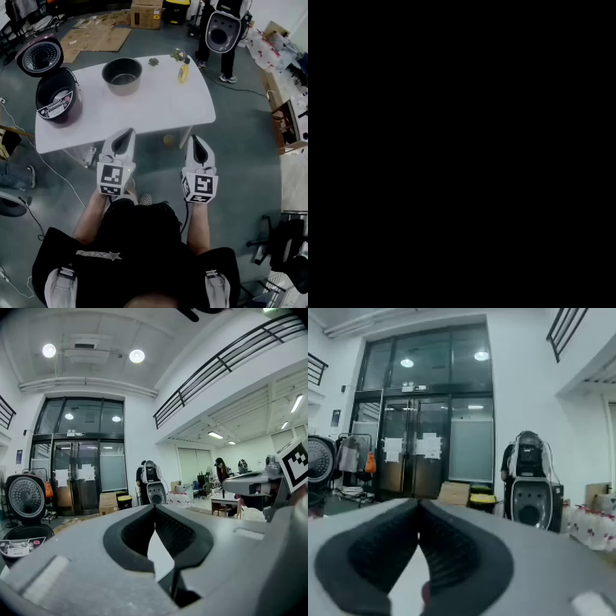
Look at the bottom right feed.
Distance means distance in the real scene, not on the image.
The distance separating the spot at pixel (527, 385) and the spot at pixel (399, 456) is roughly 2.98 meters.
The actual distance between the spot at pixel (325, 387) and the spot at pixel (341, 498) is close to 3.13 meters.
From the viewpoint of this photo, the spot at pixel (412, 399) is 3.31 meters away.
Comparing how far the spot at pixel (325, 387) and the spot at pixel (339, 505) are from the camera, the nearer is the spot at pixel (339, 505).
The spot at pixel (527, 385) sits 2.87 meters from the camera.
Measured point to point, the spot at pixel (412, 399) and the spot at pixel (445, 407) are 0.81 meters apart.
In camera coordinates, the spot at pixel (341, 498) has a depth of 3.00 meters.
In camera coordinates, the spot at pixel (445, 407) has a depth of 3.29 meters.
